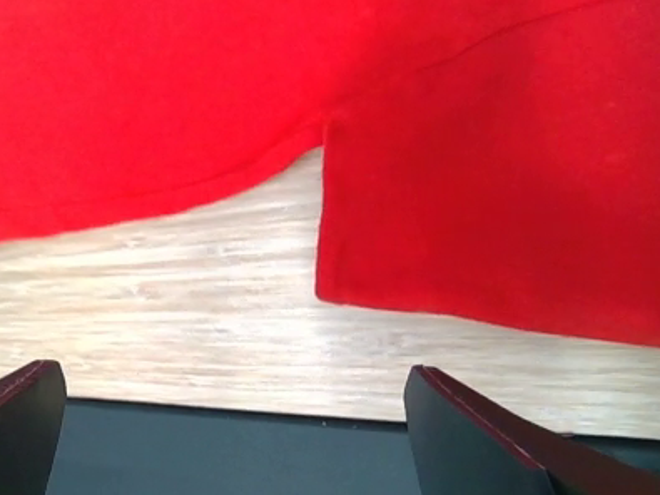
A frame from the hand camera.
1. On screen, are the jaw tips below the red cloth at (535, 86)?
Yes.
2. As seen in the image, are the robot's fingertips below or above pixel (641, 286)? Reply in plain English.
In the image, the robot's fingertips are below pixel (641, 286).
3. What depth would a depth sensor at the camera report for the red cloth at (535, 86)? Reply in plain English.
The red cloth at (535, 86) sits about 196 millimetres away.
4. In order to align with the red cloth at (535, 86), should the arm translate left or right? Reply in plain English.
Right!
